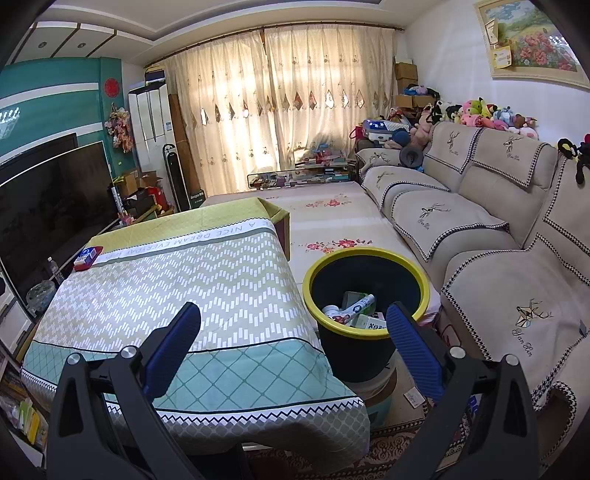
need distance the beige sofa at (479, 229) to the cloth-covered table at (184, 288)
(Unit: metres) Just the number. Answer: 1.18
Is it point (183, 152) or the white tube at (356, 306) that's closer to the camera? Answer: white tube at (356, 306)
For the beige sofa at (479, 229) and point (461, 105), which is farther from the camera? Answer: point (461, 105)
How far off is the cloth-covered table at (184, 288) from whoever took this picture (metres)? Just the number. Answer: 0.35
